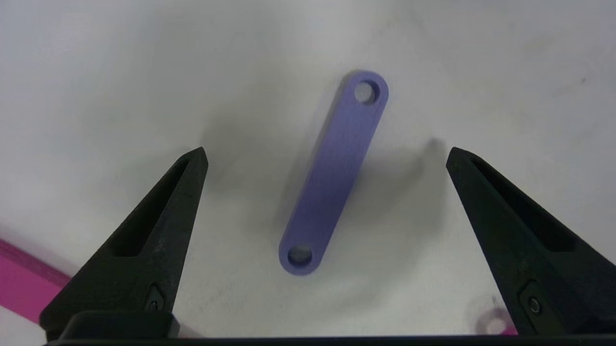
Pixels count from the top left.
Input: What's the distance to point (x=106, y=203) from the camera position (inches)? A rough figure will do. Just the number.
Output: 5
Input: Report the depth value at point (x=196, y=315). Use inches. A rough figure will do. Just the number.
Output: 5
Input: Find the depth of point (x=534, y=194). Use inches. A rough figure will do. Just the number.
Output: 5
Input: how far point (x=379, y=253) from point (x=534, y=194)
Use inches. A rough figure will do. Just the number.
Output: 3
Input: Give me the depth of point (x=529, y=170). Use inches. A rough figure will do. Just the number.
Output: 5
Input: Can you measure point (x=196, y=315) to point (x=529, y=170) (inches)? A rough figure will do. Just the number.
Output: 6
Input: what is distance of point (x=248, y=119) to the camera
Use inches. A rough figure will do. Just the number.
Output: 5
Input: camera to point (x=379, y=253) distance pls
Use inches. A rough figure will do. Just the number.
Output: 5
